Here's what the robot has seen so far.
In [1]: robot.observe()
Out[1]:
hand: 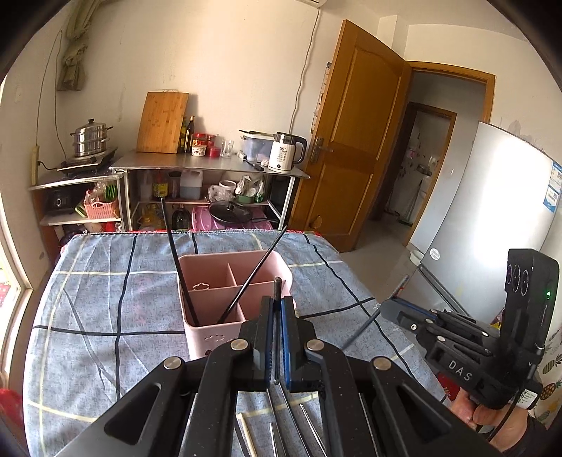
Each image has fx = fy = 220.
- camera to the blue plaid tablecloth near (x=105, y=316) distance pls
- 27.6 centimetres
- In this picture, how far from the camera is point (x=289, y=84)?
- 130.7 centimetres
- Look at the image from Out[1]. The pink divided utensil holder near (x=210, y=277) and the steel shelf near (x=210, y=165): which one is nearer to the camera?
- the pink divided utensil holder
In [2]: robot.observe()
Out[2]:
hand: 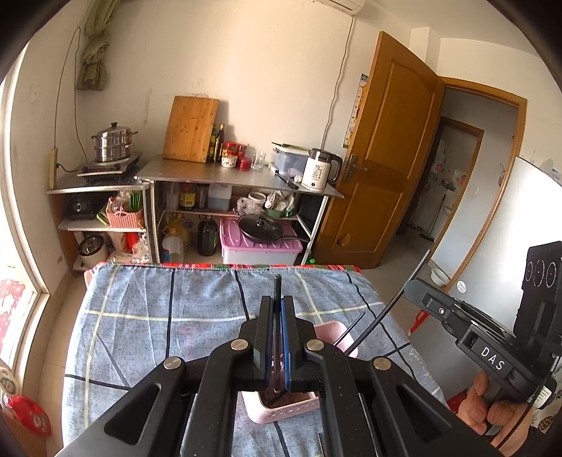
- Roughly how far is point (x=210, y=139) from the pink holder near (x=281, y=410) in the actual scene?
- 142.8 centimetres
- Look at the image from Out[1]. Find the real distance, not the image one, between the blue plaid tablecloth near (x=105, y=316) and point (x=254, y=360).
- 36.9 centimetres
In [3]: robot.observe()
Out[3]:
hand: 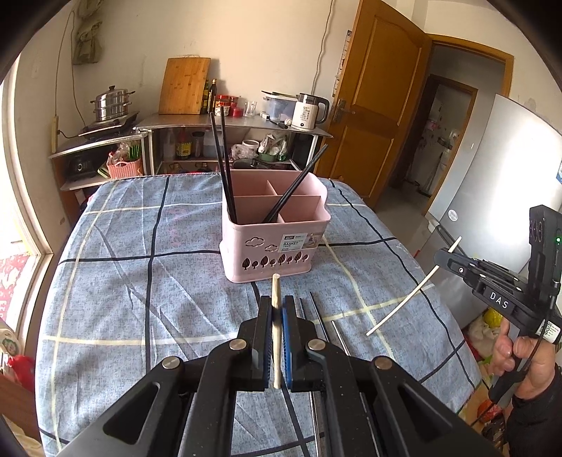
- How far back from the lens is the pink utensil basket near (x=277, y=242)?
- 29.8 centimetres
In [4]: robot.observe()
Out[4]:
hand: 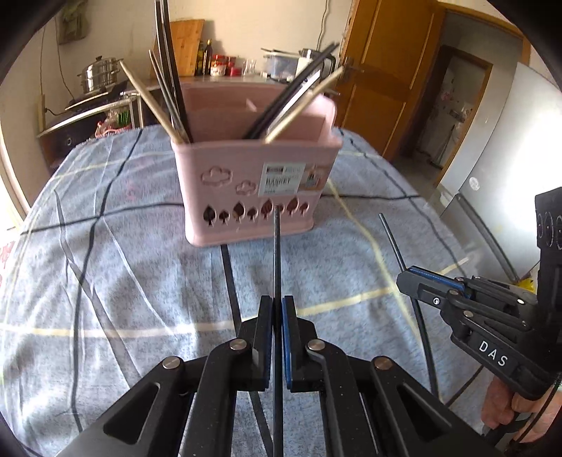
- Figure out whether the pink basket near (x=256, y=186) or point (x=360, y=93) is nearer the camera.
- the pink basket near (x=256, y=186)
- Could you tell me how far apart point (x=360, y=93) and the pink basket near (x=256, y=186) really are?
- 144.9 centimetres
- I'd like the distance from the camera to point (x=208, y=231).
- 20.5 centimetres
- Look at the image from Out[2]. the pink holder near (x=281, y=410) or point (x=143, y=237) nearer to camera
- the pink holder near (x=281, y=410)
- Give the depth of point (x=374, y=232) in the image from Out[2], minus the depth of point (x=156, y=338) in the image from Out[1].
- 144.7 centimetres
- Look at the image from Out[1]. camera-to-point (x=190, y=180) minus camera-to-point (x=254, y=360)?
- 128.8 centimetres
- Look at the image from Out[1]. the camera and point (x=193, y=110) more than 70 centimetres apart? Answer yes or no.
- yes
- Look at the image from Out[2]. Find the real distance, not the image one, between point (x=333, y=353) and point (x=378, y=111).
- 150.5 centimetres
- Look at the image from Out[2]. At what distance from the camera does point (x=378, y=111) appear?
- 109.4 centimetres
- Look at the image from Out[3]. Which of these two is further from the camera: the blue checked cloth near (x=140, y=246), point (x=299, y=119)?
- point (x=299, y=119)
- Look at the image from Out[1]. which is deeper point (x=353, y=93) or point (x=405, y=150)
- point (x=405, y=150)
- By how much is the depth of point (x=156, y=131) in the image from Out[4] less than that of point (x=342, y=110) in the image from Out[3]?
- 85.4 centimetres
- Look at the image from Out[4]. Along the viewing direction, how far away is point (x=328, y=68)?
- 87.5 centimetres
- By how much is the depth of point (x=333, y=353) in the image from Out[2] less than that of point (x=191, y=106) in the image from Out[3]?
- 108.9 centimetres
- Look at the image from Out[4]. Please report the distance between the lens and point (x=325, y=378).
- 6.2 centimetres
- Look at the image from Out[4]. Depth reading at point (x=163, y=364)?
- 6.2 centimetres
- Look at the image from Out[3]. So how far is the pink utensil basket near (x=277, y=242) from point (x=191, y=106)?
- 141.4 centimetres
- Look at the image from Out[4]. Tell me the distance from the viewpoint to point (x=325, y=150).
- 17.2 centimetres
